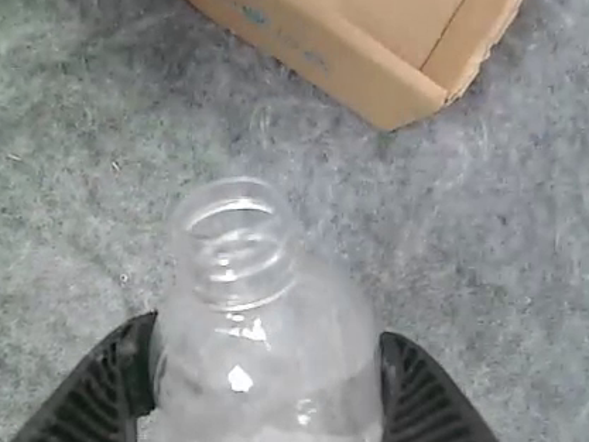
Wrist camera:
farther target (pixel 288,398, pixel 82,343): Pixel 82,343.
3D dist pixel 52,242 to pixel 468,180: 15 centimetres.
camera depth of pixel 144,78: 22 centimetres.
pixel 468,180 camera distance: 23 centimetres.
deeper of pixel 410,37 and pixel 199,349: Pixel 410,37.
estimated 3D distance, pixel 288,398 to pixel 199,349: 2 centimetres.
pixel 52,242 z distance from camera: 21 centimetres.
